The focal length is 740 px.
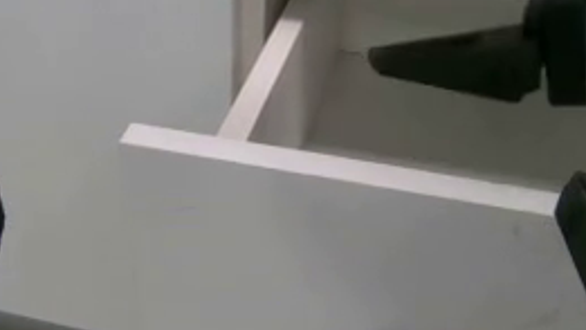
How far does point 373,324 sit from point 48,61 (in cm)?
34.7

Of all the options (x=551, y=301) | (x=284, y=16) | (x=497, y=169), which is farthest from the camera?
(x=497, y=169)

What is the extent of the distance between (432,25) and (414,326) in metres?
0.383

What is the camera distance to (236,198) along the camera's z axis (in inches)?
14.47

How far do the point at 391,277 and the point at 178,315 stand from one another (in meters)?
0.131

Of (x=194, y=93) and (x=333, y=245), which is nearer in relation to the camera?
(x=333, y=245)

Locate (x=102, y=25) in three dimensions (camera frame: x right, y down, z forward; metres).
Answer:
(-0.144, -0.103, 0.560)

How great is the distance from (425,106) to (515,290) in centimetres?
34.9

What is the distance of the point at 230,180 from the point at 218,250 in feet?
0.155

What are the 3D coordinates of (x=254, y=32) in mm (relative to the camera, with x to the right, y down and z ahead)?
(-29, -93, 545)

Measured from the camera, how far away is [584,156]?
655 millimetres

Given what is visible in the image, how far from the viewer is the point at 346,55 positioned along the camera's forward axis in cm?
73.5

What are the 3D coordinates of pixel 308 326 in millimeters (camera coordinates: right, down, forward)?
(8, 91, 407)

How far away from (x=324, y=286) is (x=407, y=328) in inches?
1.96

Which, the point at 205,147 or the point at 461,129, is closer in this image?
the point at 205,147

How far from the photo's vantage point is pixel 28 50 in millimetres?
584

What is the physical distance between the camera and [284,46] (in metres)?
0.511

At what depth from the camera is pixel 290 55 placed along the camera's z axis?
1.694 feet

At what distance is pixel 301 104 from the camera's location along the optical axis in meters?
0.588

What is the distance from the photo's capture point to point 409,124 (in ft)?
2.204

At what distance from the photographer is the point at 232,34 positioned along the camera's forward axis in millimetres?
542

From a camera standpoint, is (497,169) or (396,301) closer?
(396,301)

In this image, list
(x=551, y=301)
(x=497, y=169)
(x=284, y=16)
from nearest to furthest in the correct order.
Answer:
(x=551, y=301), (x=284, y=16), (x=497, y=169)
